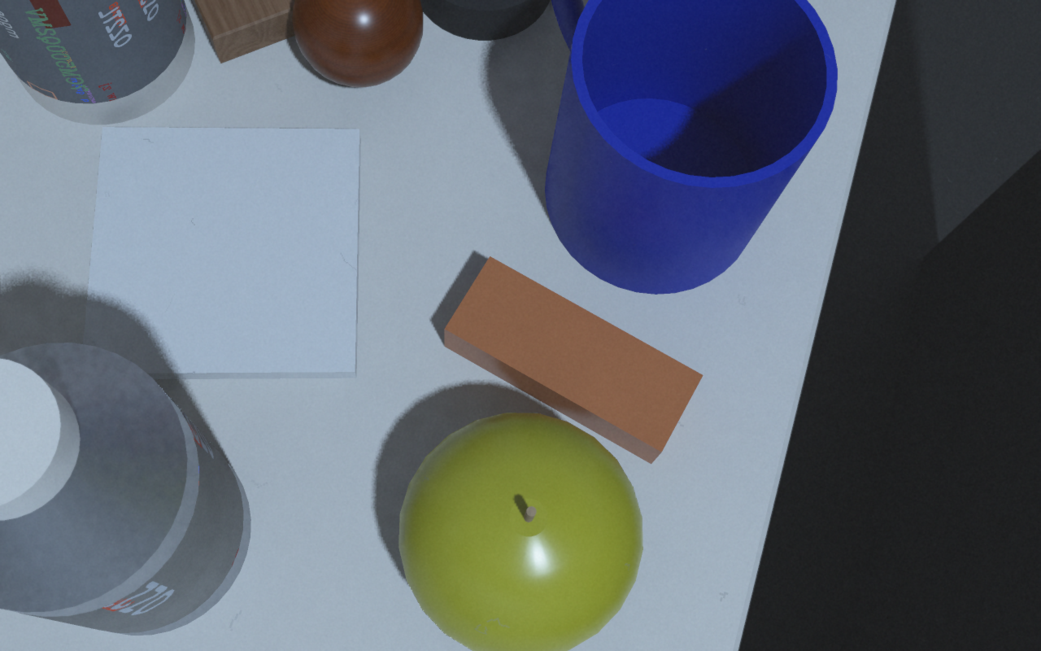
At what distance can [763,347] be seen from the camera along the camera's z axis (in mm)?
390

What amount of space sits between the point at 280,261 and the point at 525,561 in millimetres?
136

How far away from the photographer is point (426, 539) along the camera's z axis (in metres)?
0.312

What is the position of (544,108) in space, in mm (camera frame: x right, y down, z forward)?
(8, -75, 411)

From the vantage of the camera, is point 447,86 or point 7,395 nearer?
point 7,395

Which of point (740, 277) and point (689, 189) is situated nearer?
point (689, 189)

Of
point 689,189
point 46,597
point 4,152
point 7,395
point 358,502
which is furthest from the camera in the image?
point 4,152

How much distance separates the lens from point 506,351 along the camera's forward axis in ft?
1.193

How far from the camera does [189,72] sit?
406 mm

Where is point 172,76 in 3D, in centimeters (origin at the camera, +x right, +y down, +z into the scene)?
(-11.6, -8.3, 39.6)

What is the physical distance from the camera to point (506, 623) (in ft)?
1.005

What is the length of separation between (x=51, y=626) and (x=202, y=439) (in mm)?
92

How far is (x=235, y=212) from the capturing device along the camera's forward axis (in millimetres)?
384

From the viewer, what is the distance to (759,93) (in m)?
0.375

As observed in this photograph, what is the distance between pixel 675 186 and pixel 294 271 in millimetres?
132

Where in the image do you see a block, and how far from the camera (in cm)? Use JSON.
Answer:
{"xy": [571, 360], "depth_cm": 36.4}

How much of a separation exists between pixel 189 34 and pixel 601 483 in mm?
212

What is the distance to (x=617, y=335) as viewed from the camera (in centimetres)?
36.8
